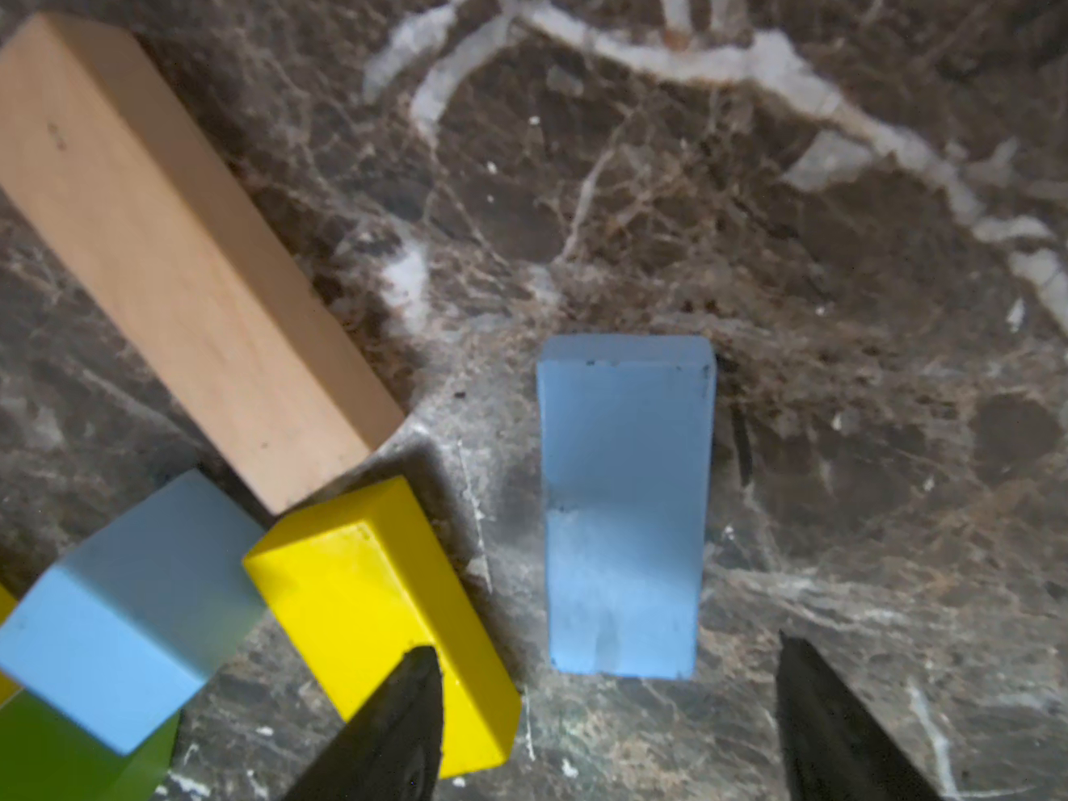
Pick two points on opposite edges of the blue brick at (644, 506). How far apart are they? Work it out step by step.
Physical span ≈ 2.8 cm
Opposite edges: (544, 504), (706, 508)
Apparent span = √((706 − 544)² + (508 − 504)²) = 162 px
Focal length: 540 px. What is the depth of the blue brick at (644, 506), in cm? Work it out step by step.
Distance from the camera = focal length × physical span ÷ apparent span = 540 × 2.8 ÷ 162 = 9.3 cm
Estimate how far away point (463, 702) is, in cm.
11.0
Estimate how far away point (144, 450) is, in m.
0.115
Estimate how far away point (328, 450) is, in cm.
9.4
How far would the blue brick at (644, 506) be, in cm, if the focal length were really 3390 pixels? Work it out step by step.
Distance from the camera = focal length × physical span ÷ apparent span = 3390 × 2.8 ÷ 162 = 58.6 cm
